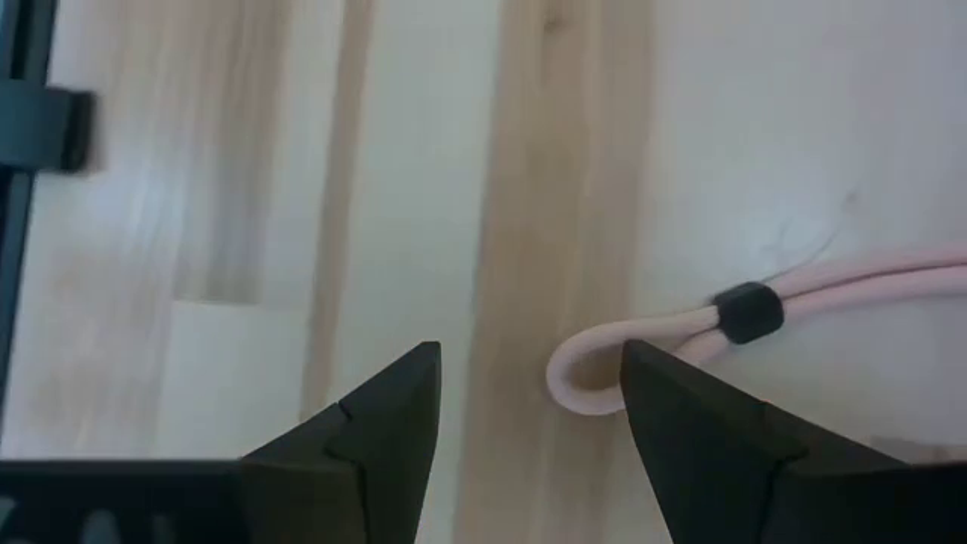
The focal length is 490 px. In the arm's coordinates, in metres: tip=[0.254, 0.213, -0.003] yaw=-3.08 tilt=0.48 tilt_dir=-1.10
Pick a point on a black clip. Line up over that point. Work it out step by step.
Black clip: pixel (46, 112)
Where the gripper would land: (535, 354)
Gap right in the image ≈ -0.140 m
Gap up in the image ≈ 0.066 m
Image right, in the arm's axes = (cos(yaw), sin(yaw)) = (cos(-3.08), sin(-3.08)) = (-0.998, -0.062)
Image up, in the arm's axes = (-sin(yaw), cos(yaw)) = (0.062, -0.998)
Move = gap right * image right + gap up * image up = -0.140 * (-0.998, -0.062) + 0.066 * (0.062, -0.998) = (0.144, -0.057) m
Goal = tip + move = (0.254, 0.213) + (0.144, -0.057) = (0.398, 0.156) m
Length of the move = sqrt(0.144^2 + (-0.057)^2) = 0.155 m
Lined up already (within 0.02 m)? 0.155 >= 0.02, so no
